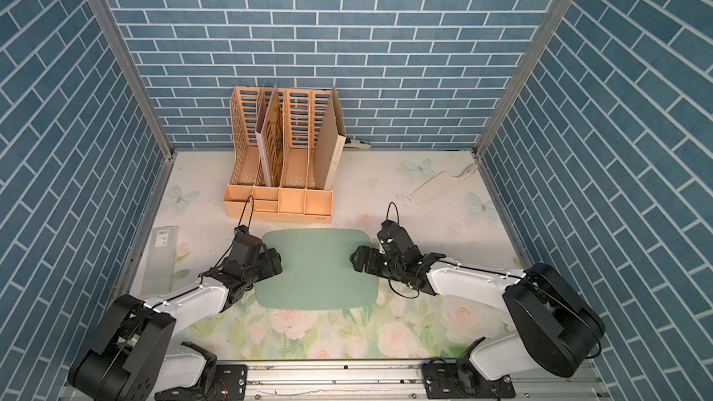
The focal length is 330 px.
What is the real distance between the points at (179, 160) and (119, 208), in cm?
30.2
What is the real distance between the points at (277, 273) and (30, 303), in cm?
50.9
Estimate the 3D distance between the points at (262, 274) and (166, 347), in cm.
37.7
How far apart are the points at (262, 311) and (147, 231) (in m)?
0.460
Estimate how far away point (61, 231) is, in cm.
73.6
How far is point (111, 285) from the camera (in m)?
0.935
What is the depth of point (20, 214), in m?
0.631
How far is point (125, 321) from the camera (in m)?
0.449
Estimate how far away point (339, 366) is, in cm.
78.7
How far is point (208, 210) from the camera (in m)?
1.065
